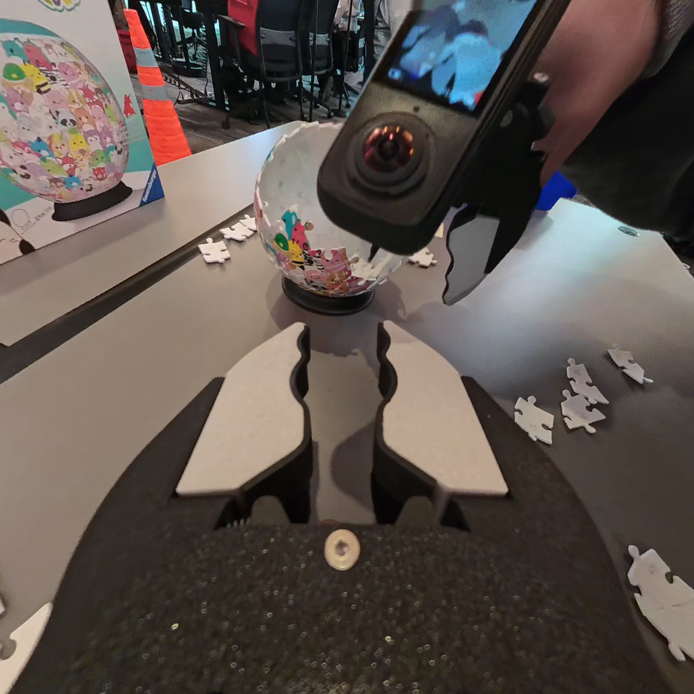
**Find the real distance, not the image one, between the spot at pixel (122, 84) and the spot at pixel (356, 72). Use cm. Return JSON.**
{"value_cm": 471.8}

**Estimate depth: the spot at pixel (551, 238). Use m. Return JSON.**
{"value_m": 0.445}

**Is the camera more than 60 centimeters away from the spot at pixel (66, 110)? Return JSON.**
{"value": false}

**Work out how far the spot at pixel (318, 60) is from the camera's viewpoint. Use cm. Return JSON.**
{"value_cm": 282.9}

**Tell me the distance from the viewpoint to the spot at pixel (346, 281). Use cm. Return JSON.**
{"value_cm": 21.2}

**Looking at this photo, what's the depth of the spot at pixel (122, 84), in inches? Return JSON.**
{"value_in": 10.6}

